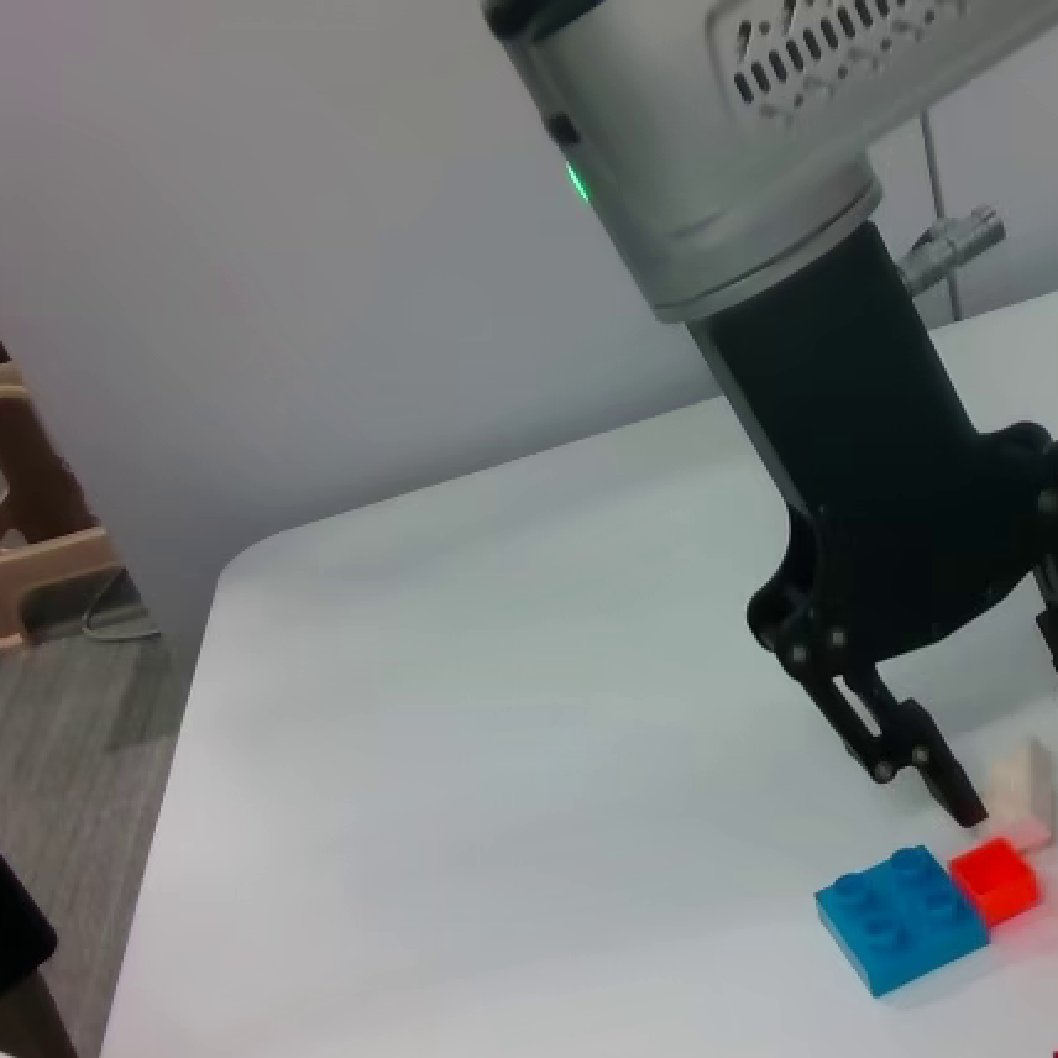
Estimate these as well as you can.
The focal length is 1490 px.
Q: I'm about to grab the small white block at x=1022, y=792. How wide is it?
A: ~17 mm
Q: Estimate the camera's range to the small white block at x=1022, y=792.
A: ~387 mm
